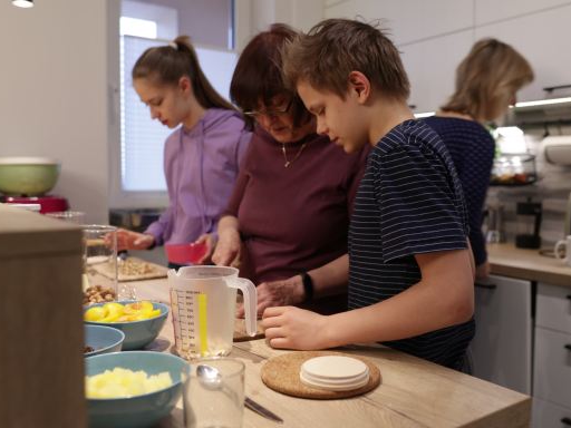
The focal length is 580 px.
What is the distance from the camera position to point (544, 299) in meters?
2.02

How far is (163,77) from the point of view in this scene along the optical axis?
191 cm

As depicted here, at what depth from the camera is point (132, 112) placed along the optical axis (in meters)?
3.41

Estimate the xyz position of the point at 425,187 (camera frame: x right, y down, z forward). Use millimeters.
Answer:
(203, -38, 843)

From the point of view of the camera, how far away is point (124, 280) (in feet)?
5.21

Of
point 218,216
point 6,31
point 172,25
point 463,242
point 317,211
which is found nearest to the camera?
point 463,242

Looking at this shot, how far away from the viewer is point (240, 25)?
374 centimetres

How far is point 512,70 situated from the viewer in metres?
2.11

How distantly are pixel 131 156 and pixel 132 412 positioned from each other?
2.98m

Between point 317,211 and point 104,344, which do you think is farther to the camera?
point 317,211

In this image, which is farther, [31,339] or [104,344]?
[104,344]

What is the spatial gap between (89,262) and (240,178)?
0.43m

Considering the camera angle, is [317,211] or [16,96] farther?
[16,96]

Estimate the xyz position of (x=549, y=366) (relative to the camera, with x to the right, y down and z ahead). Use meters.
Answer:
(0.92, 0.53, 2.02)

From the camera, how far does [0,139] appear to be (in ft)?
8.08

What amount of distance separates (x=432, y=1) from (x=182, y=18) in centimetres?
155

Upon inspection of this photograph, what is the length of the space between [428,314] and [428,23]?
224 cm

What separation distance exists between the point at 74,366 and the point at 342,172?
902 mm

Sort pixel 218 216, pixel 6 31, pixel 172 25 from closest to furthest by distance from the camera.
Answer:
pixel 218 216
pixel 6 31
pixel 172 25

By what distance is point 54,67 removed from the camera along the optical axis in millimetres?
2547

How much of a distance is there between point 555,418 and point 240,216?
1384mm

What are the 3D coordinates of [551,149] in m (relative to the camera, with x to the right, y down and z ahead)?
(1.10, -0.26, 2.39)

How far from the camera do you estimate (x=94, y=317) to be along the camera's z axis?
0.97 meters
